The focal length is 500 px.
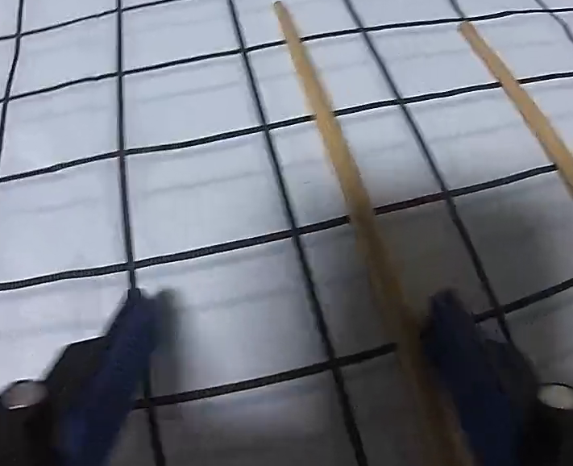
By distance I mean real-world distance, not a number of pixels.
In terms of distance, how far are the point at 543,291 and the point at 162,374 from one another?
0.352ft

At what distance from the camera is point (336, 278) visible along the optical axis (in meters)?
0.133

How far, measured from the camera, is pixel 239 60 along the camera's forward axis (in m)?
0.172

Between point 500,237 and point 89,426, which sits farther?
point 500,237

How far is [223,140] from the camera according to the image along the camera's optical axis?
15.5 centimetres

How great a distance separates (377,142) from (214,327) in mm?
76

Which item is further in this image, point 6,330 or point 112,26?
point 112,26

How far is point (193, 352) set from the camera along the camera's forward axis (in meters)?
0.123

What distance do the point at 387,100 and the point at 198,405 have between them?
0.114m

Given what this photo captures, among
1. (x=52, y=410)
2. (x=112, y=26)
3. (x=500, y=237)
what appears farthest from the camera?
(x=112, y=26)

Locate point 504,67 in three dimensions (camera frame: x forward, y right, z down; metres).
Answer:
(0.171, 0.085, -0.062)

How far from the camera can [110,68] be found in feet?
0.558

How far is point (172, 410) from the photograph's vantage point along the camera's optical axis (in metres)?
0.116

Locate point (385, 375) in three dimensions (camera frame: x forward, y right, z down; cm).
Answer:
(12.0, 2.5, 3.6)

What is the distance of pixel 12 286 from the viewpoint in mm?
130

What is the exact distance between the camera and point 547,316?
0.410 feet

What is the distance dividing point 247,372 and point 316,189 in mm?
57

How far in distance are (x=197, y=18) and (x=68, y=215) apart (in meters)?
0.096

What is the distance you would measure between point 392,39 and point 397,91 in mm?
28

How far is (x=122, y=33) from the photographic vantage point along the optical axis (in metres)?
0.179

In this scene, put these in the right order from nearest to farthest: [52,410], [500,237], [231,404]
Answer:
1. [52,410]
2. [231,404]
3. [500,237]

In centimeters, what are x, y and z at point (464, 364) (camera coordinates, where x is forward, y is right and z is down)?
(9.3, 3.6, 2.7)
